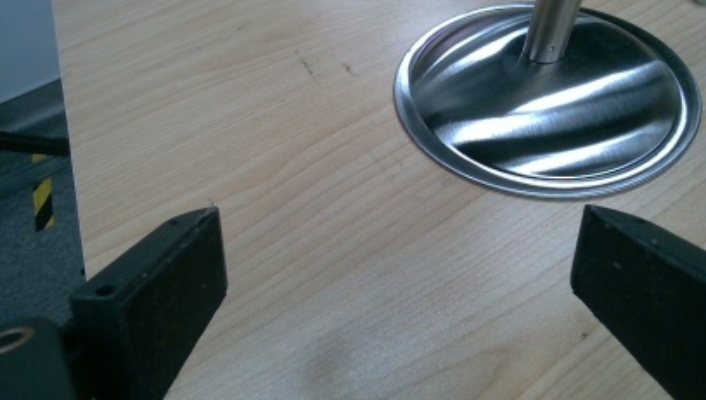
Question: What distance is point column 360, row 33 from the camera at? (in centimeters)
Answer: 24.7 centimeters

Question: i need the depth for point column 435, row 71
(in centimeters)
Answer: 20.9 centimeters

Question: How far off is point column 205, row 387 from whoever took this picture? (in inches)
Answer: 5.6 inches

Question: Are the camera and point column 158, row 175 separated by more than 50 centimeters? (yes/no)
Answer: no

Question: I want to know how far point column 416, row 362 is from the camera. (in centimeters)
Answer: 13.6 centimeters

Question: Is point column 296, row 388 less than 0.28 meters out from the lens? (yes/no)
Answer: yes

